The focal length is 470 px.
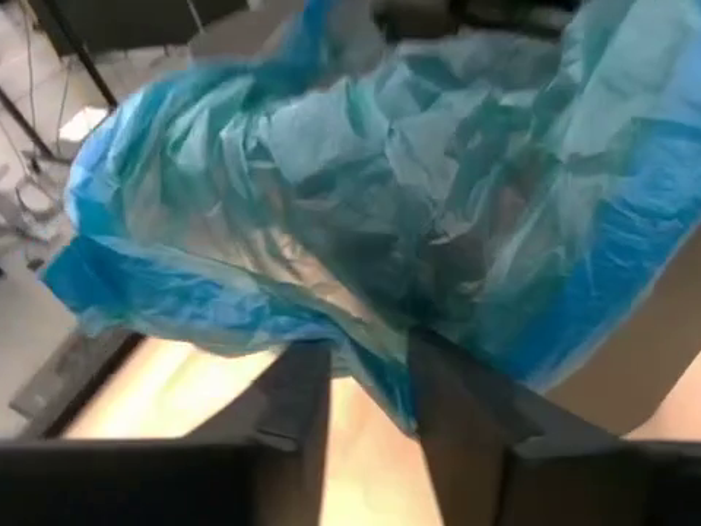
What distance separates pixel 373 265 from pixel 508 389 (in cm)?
4.1

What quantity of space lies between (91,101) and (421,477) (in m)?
3.657

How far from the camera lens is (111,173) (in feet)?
0.374

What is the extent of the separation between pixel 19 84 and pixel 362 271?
3.755 m

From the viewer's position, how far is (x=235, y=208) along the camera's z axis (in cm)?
11.1

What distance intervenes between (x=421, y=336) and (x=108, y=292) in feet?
0.245

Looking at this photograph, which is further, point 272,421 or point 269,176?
point 269,176

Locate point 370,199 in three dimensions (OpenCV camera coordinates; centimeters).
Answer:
(0.4, -1.4, 10.4)

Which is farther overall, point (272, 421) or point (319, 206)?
point (319, 206)

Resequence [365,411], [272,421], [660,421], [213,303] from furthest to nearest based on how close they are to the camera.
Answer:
1. [365,411]
2. [660,421]
3. [213,303]
4. [272,421]

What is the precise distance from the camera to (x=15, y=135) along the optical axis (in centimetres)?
282.3

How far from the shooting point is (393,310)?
0.106m

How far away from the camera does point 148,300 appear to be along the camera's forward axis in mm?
112

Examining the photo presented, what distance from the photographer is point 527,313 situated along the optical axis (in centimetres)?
9.6

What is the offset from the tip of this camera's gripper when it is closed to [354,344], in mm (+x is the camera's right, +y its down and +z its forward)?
(-5, -3, -7)

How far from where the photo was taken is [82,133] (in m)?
2.869

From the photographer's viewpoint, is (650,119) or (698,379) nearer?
(650,119)

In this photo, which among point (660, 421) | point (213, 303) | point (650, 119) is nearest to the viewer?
point (650, 119)

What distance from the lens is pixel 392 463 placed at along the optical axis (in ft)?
0.966

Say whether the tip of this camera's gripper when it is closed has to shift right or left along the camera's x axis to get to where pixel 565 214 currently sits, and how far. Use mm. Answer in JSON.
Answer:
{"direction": "right", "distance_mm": 36}

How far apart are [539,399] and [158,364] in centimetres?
39.2

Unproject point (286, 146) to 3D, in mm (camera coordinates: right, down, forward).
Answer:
(-15, -26, 108)

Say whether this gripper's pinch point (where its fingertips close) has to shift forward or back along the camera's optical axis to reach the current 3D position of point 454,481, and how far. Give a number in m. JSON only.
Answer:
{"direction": "back", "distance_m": 0.035}

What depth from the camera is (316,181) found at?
0.106 m

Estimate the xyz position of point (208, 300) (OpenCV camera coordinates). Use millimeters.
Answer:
(-34, 9, 110)

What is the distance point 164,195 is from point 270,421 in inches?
2.91

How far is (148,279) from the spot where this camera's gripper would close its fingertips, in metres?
0.056
